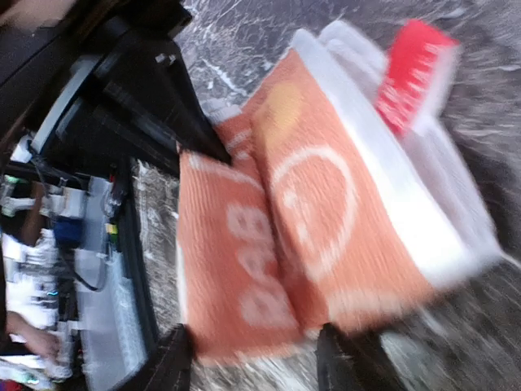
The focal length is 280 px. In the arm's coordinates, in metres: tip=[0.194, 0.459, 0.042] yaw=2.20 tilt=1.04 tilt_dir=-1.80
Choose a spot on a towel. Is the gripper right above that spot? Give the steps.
Towel: at (330, 223)
Where the gripper would land: (253, 337)
Error right in the picture: about 0.026 m
Error up in the picture: about 0.041 m
Picture right, in the arm's axes = (cos(yaw), sin(yaw)) = (cos(2.20), sin(2.20)) = (-0.589, 0.808)
Picture up, in the arm's axes = (-sin(yaw), cos(yaw)) = (-0.808, -0.589)
Move = error right * picture right + error up * picture up = 0.026 * (-0.589, 0.808) + 0.041 * (-0.808, -0.589) = (-0.048, -0.003) m
New position = tip + move = (0.194, 0.459) + (-0.048, -0.003) = (0.146, 0.456) m
Length of the move = sqrt((-0.048)^2 + (-0.003)^2) = 0.048 m
Lined up (within 0.02 m)? 0.048 >= 0.02, so no
